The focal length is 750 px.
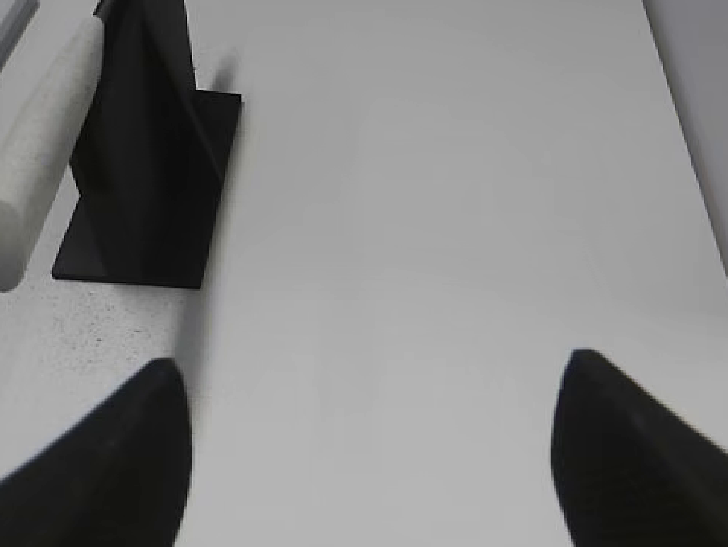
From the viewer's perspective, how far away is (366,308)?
411mm

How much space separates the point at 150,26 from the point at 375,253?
16.9 cm

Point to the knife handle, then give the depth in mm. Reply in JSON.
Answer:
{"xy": [40, 148], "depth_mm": 267}

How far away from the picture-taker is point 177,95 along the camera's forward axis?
1.310 feet

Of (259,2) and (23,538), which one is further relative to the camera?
(259,2)

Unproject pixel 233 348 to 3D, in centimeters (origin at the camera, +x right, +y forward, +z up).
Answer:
(-6.8, 39.1, -3.9)

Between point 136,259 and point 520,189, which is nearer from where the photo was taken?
point 136,259

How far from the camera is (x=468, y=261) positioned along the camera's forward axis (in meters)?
0.43

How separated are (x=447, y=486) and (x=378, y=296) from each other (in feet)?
0.37

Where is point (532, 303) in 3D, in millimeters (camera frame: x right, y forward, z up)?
(95, 420, -17)

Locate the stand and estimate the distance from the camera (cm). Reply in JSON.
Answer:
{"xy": [153, 133], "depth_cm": 39.1}

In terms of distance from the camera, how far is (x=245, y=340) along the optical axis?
1.294ft

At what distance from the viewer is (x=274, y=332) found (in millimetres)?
399

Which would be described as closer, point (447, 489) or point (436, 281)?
point (447, 489)

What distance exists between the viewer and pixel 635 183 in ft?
1.58

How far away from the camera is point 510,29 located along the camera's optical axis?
0.57 metres

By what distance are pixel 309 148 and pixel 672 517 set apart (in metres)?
0.42

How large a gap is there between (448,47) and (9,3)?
0.31 m

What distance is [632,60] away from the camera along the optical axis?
556 mm
